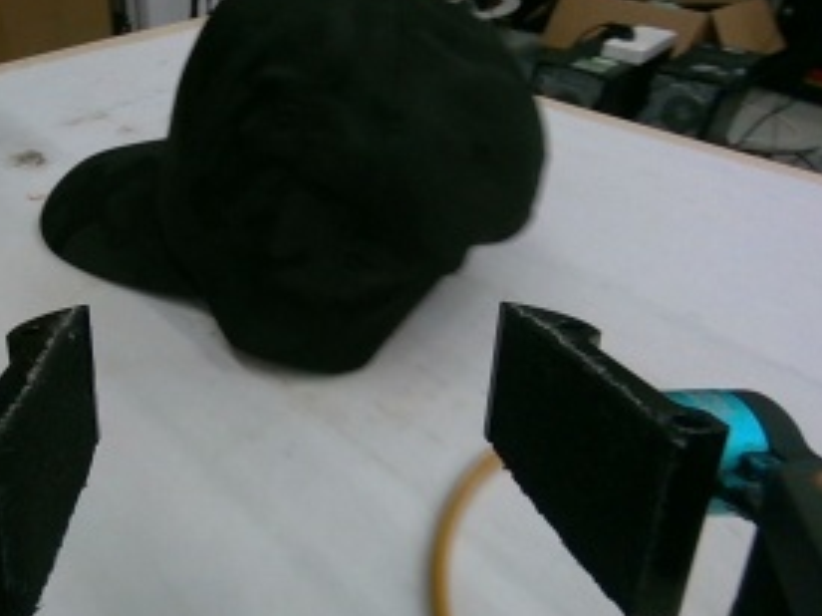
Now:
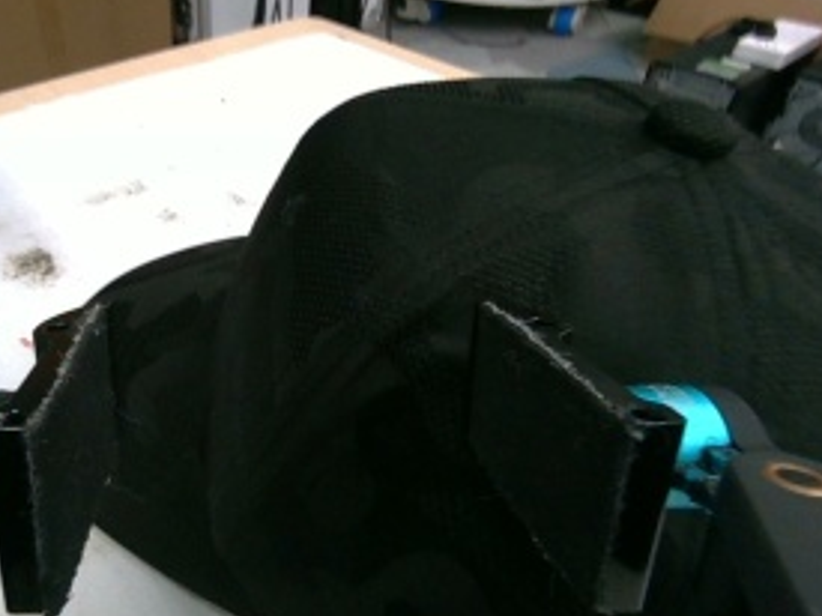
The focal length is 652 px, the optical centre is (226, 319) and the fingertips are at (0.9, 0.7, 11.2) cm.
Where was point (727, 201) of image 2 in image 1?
[402, 7]
